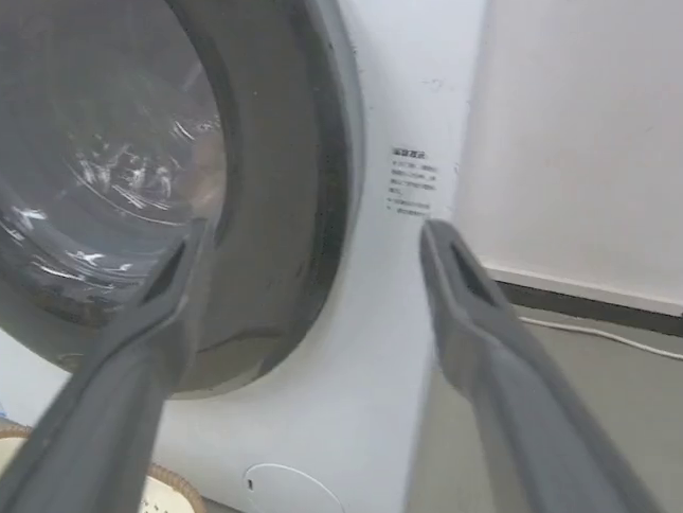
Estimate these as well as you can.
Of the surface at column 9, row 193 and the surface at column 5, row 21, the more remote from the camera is the surface at column 9, row 193.
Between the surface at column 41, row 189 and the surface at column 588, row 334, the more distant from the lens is the surface at column 588, row 334.
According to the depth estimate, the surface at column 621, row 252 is 0.890 m from the camera.
